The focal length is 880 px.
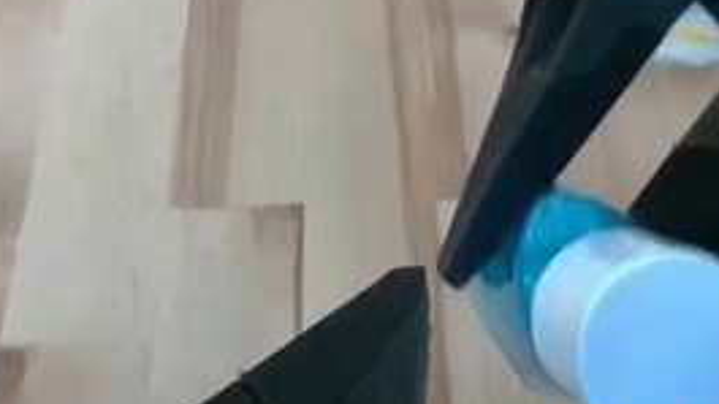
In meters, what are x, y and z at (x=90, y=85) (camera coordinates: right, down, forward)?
(-0.089, -0.040, 0.315)

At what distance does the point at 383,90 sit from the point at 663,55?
0.11 metres

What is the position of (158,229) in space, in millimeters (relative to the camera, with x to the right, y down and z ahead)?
(-61, 8, 288)

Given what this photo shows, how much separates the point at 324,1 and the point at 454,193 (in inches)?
3.67

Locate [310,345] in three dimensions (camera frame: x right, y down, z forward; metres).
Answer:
(-0.004, 0.014, 0.086)

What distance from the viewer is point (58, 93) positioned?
1.028ft

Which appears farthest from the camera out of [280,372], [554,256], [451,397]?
[451,397]

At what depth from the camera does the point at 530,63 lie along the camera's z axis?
13.6 cm

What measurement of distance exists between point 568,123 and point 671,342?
4.4 centimetres

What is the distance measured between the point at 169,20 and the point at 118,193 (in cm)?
7.1

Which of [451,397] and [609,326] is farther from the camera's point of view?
[451,397]

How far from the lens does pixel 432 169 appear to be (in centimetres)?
29.6

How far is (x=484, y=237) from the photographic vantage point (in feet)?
0.44

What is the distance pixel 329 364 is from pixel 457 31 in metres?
0.26

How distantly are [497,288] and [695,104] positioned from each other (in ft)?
0.68

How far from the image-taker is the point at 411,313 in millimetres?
94

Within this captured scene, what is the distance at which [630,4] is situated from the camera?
0.12 m

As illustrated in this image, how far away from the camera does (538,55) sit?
13.5 centimetres

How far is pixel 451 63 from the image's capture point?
1.036 feet

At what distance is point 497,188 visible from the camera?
13.2 cm

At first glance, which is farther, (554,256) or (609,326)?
(554,256)

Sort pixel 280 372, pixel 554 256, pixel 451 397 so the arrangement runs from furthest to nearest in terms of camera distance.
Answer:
pixel 451 397 > pixel 554 256 > pixel 280 372
